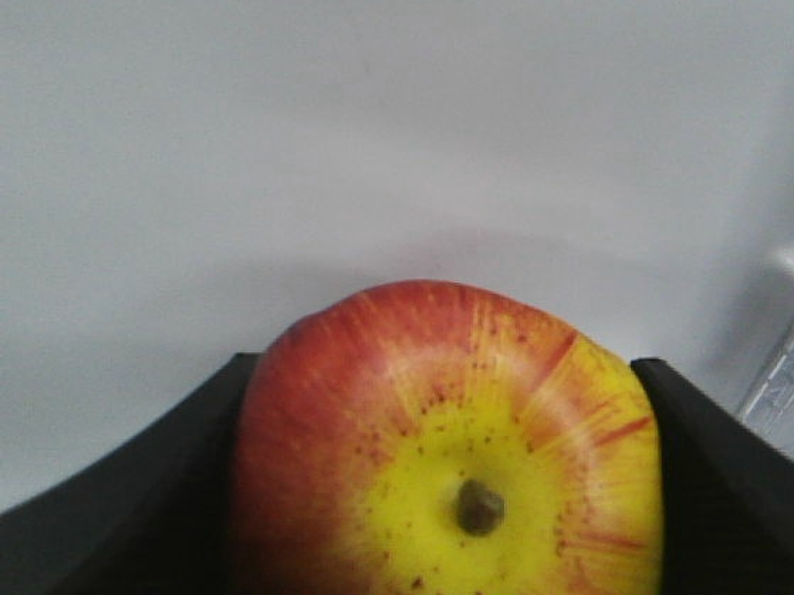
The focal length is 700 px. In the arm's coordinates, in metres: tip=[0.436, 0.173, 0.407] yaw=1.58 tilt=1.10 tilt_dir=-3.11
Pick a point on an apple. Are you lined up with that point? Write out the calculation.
Apple: at (455, 453)
Spot straight below the gripper: (454, 409)
Gap right in the picture ≈ 0.000 m
Gap up in the picture ≈ -0.017 m
Picture right, in the arm's axes = (cos(yaw), sin(yaw)) = (cos(1.58), sin(1.58)) = (-0.009, 1.000)
Picture up, in the arm's axes = (-sin(yaw), cos(yaw)) = (-1.000, -0.009)
Move = gap right · picture right + gap up · picture up = 0.000 · (-0.009, 1.000) + (-0.017) · (-1.000, -0.009) = (0.017, 0.000) m
New position = tip + move = (0.436, 0.173) + (0.017, 0.000) = (0.453, 0.173) m
Length of the move = √(0.017² + 0.000²) = 0.017 m
Lined up (within 0.02 m)? 0.017 < 0.02, so yes
